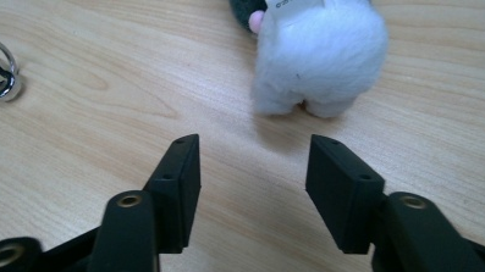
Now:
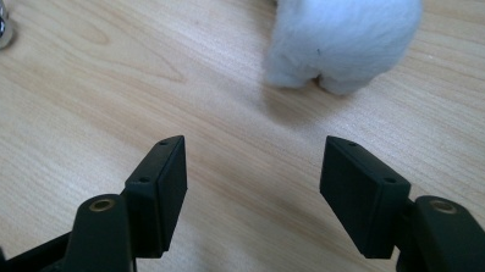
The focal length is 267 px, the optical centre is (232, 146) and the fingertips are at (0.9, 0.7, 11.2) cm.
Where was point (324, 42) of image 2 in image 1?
[301, 67]
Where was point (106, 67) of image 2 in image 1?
[106, 110]
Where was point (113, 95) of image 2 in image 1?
[111, 135]
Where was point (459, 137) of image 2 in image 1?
[451, 149]
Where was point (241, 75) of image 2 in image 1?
[232, 107]
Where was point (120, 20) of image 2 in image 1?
[118, 67]
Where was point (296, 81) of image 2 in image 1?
[282, 107]
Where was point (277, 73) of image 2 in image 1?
[264, 102]
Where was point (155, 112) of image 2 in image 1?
[152, 148]
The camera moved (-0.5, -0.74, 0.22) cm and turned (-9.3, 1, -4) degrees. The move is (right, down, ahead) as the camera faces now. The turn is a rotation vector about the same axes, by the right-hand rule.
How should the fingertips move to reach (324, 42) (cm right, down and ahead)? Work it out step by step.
In image 1: (301, 67)
Lens distortion: small
With the camera's turn undone = (301, 67) rotated by (9.3, -1, 4) degrees = (307, 23)
Disparity in y = 23 - 42 = -19 px
Pixels from centre = 23 - 146 = -123 px
Depth = (focal length × move down - pixels from centre × move ahead) / disparity = (267 × (-0.74) - (-123) × 0.22) / (-19) = (-197.58 - (-27.06)) / (-19) = -170.52 / (-19) = 9.0 cm
Right of the camera = (x - centre x) × depth / focal length = (324 - 232) × 9.0 / 267 = 3.1 cm
Down from the camera = (y - centre y) × depth / focal length = (42 - 146) × 9.0 / 267 = -3.5 cm
Offset = (right, down, depth) - fingertips = (3.1, -3.5, 9.0) - (0.9, 0.7, 11.2) = (2.2, -4.2, -2.2) cm
Would the fingertips close on that exact spot? no
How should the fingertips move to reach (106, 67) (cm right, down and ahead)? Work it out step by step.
In image 1: (106, 110)
Lens distortion: small
With the camera's turn undone = (106, 110) rotated by (9.3, -1, 4) degrees = (100, 55)
Disparity in y = 55 - 67 = -12 px
Pixels from centre = 55 - 146 = -91 px
Depth = (focal length × move down - pixels from centre × move ahead) / disparity = (267 × (-0.74) - (-91) × 0.22) / (-12) = (-197.58 - (-20.02)) / (-12) = -177.56 / (-12) = 14.8 cm
Right of the camera = (x - centre x) × depth / focal length = (106 - 232) × 14.8 / 267 = -7.0 cm
Down from the camera = (y - centre y) × depth / focal length = (67 - 146) × 14.8 / 267 = -4.4 cm
Offset = (right, down, depth) - fingertips = (-7.0, -4.4, 14.8) - (0.9, 0.7, 11.2) = (-7.9, -5.1, 3.6) cm
Would the fingertips close on that exact spot? no
